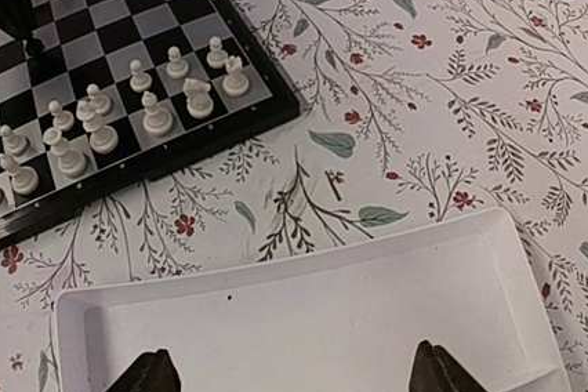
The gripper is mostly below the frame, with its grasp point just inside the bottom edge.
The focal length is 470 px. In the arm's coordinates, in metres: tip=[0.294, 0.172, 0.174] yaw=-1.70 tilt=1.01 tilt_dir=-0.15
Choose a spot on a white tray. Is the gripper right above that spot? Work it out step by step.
White tray: at (293, 349)
Where the gripper would land: (282, 390)
Gap right in the image ≈ 0.007 m
Gap up in the image ≈ 0.023 m
Image right, in the arm's axes = (cos(yaw), sin(yaw)) = (cos(-1.70), sin(-1.70)) = (-0.129, -0.992)
Image up, in the arm's axes = (-sin(yaw), cos(yaw)) = (0.992, -0.129)
Move = gap right × image right + gap up × image up = 0.007 × (-0.129, -0.992) + 0.023 × (0.992, -0.129) = (0.022, -0.010) m
Target = tip + move = (0.294, 0.172) + (0.022, -0.010) = (0.316, 0.162) m
Length of the move = √(0.022² + (-0.010)²) = 0.024 m
Lined up (within 0.02 m)? 0.024 ≥ 0.02, so no
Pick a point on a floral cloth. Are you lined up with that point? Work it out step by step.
Floral cloth: at (465, 80)
Where the gripper would land: (282, 390)
Gap right in the image ≈ 0.147 m
Gap up in the image ≈ 0.216 m
Image right, in the arm's axes = (cos(yaw), sin(yaw)) = (cos(-1.70), sin(-1.70)) = (-0.129, -0.992)
Image up, in the arm's axes = (-sin(yaw), cos(yaw)) = (0.992, -0.129)
Move = gap right × image right + gap up × image up = 0.147 × (-0.129, -0.992) + 0.216 × (0.992, -0.129) = (0.195, -0.174) m
Target = tip + move = (0.294, 0.172) + (0.195, -0.174) = (0.489, -0.002) m
Length of the move = √(0.195² + (-0.174)²) = 0.261 m
Lined up (within 0.02 m)? 0.261 ≥ 0.02, so no
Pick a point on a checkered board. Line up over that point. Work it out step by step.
Checkered board: at (131, 4)
Where the gripper would land: (282, 390)
Gap right in the image ≈ -0.123 m
Gap up in the image ≈ 0.285 m
Image right, in the arm's axes = (cos(yaw), sin(yaw)) = (cos(-1.70), sin(-1.70)) = (-0.129, -0.992)
Image up, in the arm's axes = (-sin(yaw), cos(yaw)) = (0.992, -0.129)
Move = gap right × image right + gap up × image up = -0.123 × (-0.129, -0.992) + 0.285 × (0.992, -0.129) = (0.299, 0.085) m
Target = tip + move = (0.294, 0.172) + (0.299, 0.085) = (0.593, 0.257) m
Length of the move = √(0.299² + 0.085²) = 0.311 m
Already lined up (within 0.02 m)? 0.311 ≥ 0.02, so no
